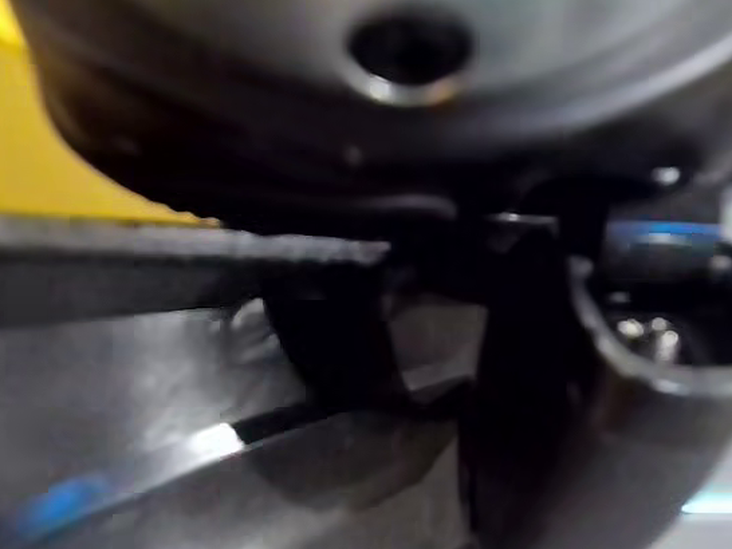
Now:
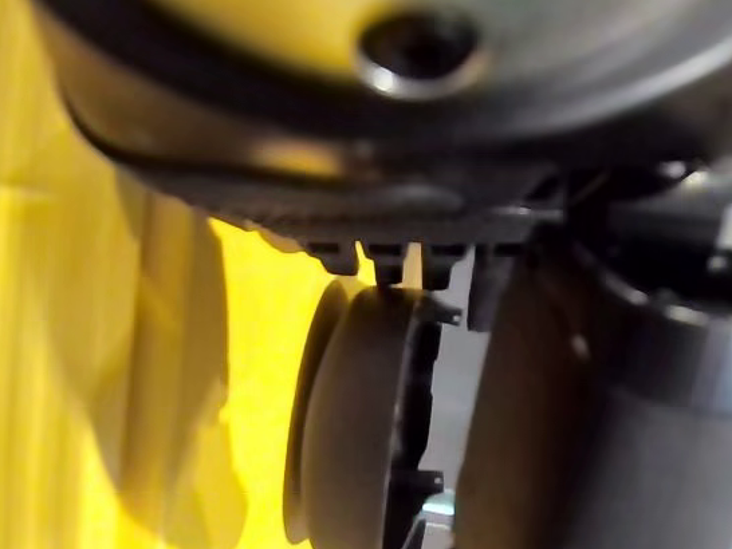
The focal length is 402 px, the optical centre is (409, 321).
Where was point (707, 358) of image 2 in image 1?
moved
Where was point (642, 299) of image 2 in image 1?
on the gripper
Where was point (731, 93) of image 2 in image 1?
on the gripper
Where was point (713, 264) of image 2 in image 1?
on the gripper
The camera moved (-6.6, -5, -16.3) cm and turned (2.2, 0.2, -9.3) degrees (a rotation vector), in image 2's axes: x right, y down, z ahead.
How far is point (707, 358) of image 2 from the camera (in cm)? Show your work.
Same point in image 1: it moved, so can't triangulate
Depth by eye ≈ 4.4 cm
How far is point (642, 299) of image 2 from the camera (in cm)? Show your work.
Same point in image 1: it moves with the camera, so can't triangulate
Depth by eye ≈ 4.6 cm
